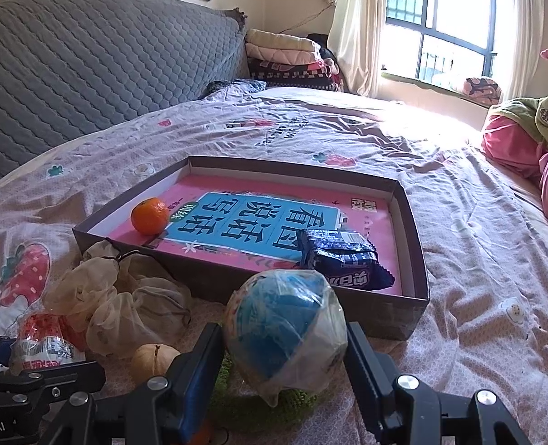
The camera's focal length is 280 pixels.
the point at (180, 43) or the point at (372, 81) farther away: The point at (372, 81).
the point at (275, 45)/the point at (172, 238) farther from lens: The point at (275, 45).
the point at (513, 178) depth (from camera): 0.56m.
